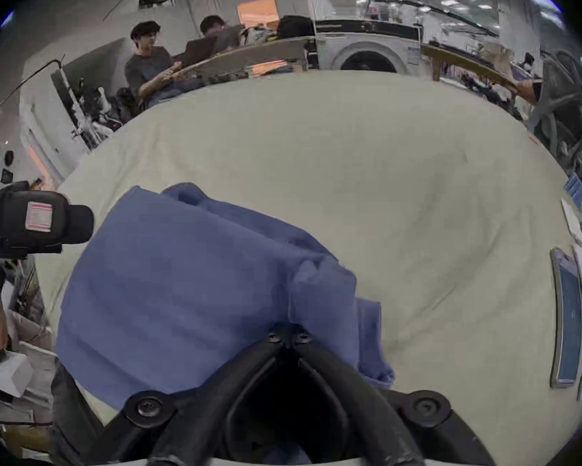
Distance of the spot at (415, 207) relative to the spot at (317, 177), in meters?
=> 0.092 m
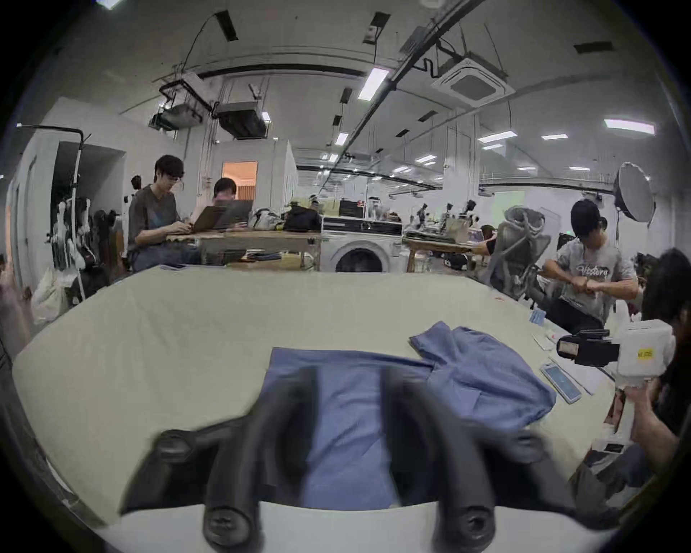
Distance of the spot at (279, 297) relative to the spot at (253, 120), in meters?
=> 5.369 m
